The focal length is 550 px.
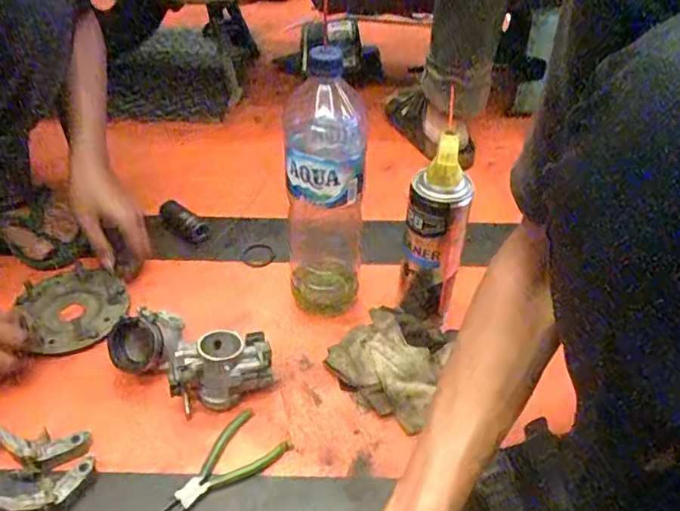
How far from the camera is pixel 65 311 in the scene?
27.75 inches

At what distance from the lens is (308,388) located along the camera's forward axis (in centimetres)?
61.2

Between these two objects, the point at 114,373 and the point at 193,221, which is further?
the point at 193,221

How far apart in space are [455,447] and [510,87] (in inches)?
32.18

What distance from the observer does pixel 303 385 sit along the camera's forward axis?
616 millimetres

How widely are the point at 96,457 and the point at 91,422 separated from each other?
1.57 inches

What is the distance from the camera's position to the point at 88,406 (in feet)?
1.880

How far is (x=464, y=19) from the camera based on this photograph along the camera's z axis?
2.772 ft

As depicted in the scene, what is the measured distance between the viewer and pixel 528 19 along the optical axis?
37.92 inches

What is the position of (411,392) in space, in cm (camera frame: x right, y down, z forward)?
(7.5, 14.4, 57.9)

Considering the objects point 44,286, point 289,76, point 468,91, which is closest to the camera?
point 44,286

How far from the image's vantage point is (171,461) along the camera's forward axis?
543 millimetres

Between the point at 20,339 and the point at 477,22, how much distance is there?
758 mm

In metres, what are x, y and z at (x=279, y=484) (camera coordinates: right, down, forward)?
(-0.058, 0.219, 0.528)

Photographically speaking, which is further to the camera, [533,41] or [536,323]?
[533,41]

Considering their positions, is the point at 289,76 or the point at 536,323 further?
the point at 289,76

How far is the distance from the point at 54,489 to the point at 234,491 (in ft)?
0.534

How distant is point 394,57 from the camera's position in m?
1.414

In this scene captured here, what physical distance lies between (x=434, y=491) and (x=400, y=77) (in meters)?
1.267

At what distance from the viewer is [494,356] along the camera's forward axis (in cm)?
39.7

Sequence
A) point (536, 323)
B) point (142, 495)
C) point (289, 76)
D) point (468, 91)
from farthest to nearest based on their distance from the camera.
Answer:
point (289, 76), point (468, 91), point (142, 495), point (536, 323)

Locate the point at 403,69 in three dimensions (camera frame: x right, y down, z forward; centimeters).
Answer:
(16.7, -49.2, 145.8)

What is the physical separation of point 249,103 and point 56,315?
0.643 metres
